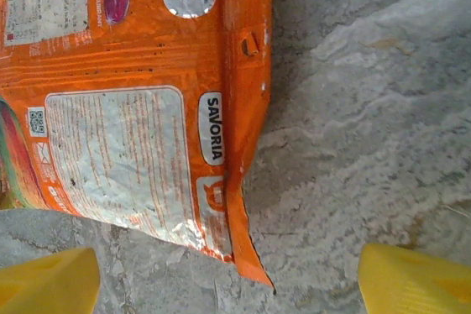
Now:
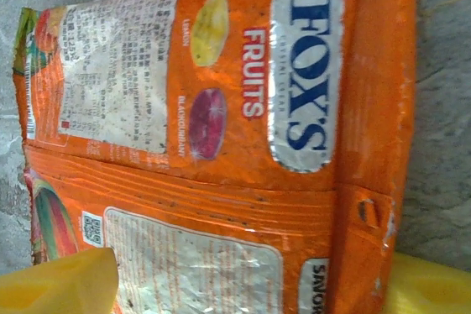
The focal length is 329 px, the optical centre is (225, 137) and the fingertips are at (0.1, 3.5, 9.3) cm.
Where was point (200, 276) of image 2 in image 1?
[122, 130]
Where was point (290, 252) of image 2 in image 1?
[188, 89]
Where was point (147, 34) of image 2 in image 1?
out of view
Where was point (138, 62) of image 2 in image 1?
out of view
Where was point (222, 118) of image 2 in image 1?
out of view
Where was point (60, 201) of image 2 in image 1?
[9, 107]
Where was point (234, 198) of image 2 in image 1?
[141, 49]
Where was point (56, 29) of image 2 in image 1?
out of view
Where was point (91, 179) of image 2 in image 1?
[32, 76]
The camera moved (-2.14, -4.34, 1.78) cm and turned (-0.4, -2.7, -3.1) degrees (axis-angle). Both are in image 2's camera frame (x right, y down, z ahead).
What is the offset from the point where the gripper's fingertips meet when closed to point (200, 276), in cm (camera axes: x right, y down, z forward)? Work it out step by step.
Match in image 1: (122, 130)
Lens distortion: small
Without the rotation = (122, 130) rotated by (0.4, 2.7, 3.1) degrees = (139, 123)
Shift in y = 123 - 276 = -153 px
Pixels from centre = 123 - 137 = -14 px
Depth = (focal length * move down - pixels from centre * move ahead) / shift = (329 * (-4.34) - (-14) * 1.78) / (-153) = (-1427.86 - (-24.92)) / (-153) = -1402.94 / (-153) = 9.2 cm
Right of the camera = (x - centre x) * depth / focal length = (200 - 225) * 9.2 / 329 = -0.7 cm
Down from the camera = (y - centre y) * depth / focal length = (276 - 137) * 9.2 / 329 = 3.9 cm
From the fingertips = (right, down, depth) - fingertips = (-0.7, 3.9, 9.2) - (0.1, 3.5, 9.3) = (-0.8, 0.4, -0.1) cm
Would the fingertips close on that exact spot? yes
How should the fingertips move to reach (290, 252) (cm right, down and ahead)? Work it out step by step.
Match in image 1: (188, 89)
Lens distortion: small
Without the rotation = (188, 89) rotated by (0.4, 2.7, 3.1) degrees = (206, 85)
Shift in y = 85 - 252 = -167 px
Pixels from centre = 85 - 137 = -52 px
Depth = (focal length * move down - pixels from centre * move ahead) / shift = (329 * (-4.34) - (-52) * 1.78) / (-167) = (-1427.86 - (-92.56)) / (-167) = -1335.3 / (-167) = 8.0 cm
Right of the camera = (x - centre x) * depth / focal length = (290 - 225) * 8.0 / 329 = 1.6 cm
Down from the camera = (y - centre y) * depth / focal length = (252 - 137) * 8.0 / 329 = 2.8 cm
From the fingertips = (right, down, depth) - fingertips = (1.6, 2.8, 8.0) - (0.1, 3.5, 9.3) = (1.5, -0.7, -1.3) cm
Would the fingertips close on that exact spot? maybe
